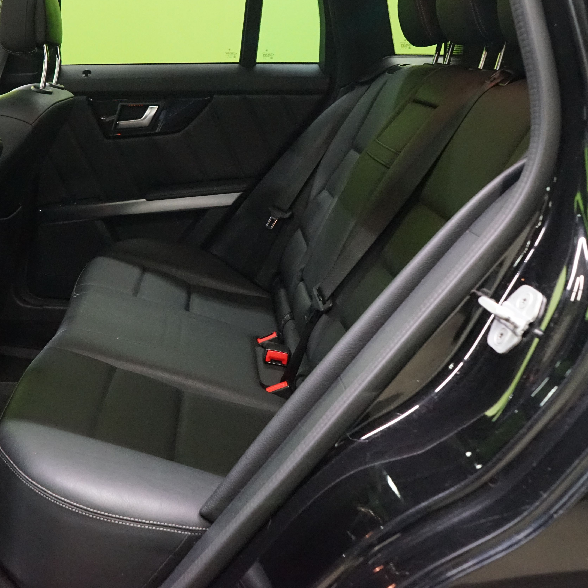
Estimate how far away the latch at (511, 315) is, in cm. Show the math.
Opposite edges: (483, 308), (541, 293)
Physical size ≈ 6.1 cm
Apparent size = √((541 - 483)² + (308 - 293)²) = 60 px
Focal length ≈ 820 px
Distance = focal length × physical size / apparent size = 820 × 6.1 / 60 = 83.4 cm
